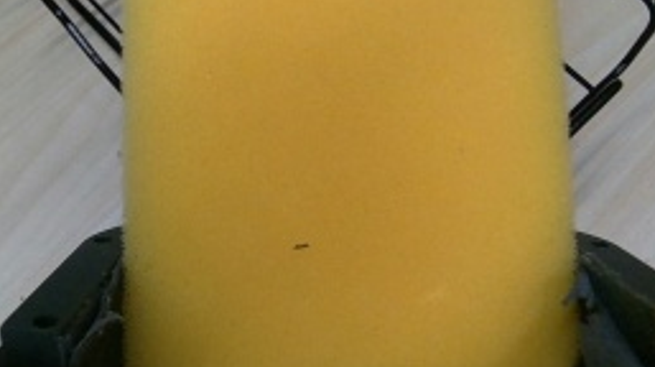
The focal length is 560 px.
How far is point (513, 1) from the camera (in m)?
0.082
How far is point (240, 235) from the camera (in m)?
0.079
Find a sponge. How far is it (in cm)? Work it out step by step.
Position in the image: (350, 238)
Edges: (126, 179), (569, 179)
Size in pixels = 569 − 126 = 443 px
True size ≈ 6.6 cm
Depth = focal length × true size ÷ size in pixels = 560 × 6.6 ÷ 443 = 8.3 cm
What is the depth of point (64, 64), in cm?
24.1
